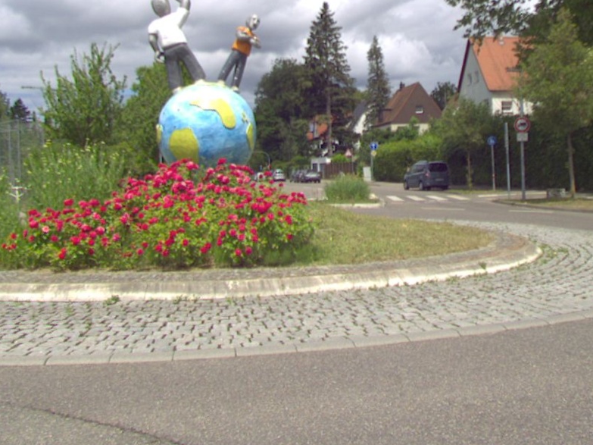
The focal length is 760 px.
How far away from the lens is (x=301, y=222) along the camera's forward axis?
10.0 metres

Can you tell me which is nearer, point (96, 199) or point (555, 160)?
point (96, 199)

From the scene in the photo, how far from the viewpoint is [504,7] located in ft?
146

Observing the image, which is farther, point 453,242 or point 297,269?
point 453,242

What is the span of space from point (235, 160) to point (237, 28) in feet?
8.14

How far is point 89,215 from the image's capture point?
10.1 metres

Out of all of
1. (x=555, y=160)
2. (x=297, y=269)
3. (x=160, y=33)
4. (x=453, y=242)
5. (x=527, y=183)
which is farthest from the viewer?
(x=527, y=183)

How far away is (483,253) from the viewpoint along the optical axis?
35.6ft

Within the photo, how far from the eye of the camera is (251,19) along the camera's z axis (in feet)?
46.6

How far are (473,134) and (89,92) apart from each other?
19668 mm

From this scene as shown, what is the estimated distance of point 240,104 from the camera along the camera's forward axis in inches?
542

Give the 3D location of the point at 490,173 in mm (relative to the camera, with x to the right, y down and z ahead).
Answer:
(11358, -2774, 43677)

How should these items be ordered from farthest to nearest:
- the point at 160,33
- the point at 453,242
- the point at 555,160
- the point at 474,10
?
the point at 474,10 > the point at 555,160 > the point at 160,33 > the point at 453,242

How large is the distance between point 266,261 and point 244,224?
789mm

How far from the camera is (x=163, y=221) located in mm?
10444

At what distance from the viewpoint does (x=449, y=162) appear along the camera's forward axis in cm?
4927

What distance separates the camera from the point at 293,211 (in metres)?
10.1

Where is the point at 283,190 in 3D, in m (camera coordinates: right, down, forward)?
(-0.20, -0.49, 11.77)

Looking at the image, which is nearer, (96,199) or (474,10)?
(96,199)

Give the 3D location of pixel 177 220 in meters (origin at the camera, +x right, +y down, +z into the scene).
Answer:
(-1.53, -0.04, 9.92)

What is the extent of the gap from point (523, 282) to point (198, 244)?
13.2ft

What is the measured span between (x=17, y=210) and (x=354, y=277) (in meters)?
4.88

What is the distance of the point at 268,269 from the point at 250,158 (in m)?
3.31
